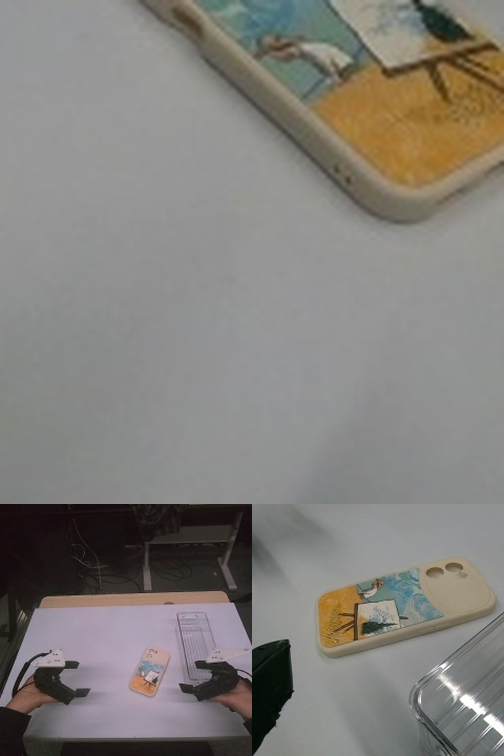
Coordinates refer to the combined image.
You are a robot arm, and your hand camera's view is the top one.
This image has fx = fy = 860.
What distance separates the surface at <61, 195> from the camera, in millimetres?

235 mm.

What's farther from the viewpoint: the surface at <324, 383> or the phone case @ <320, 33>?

The phone case @ <320, 33>.

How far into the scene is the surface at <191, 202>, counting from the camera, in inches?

9.4 in.

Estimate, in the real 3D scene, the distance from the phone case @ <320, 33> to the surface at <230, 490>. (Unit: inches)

5.9 in.

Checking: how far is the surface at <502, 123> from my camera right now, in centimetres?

25.4 cm.

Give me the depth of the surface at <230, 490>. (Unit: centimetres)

18.7 cm.

